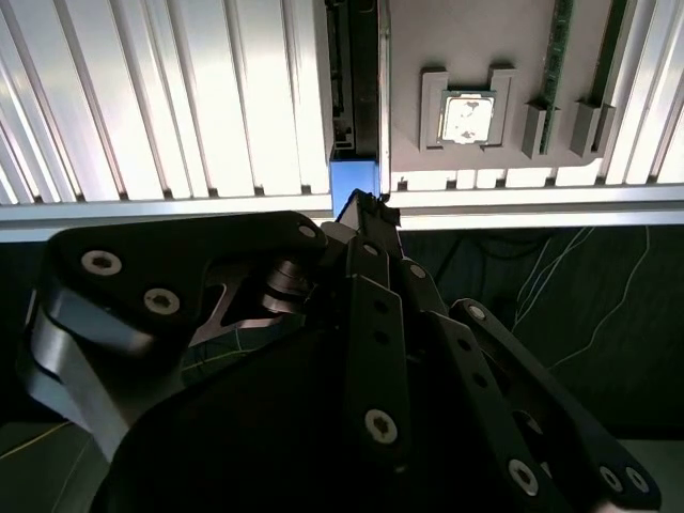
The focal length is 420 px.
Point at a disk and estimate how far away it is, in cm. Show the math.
Location: (355, 175)
Opposite edges: (330, 188), (378, 188)
Size in pixels = 378 - 330 = 48 px
Actual size ≈ 2.1 cm
Distance = focal length × actual size / size in pixels = 420 × 2.1 / 48 = 18.4 cm
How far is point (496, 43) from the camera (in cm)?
28.4
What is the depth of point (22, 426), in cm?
174.0
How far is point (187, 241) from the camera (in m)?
0.088
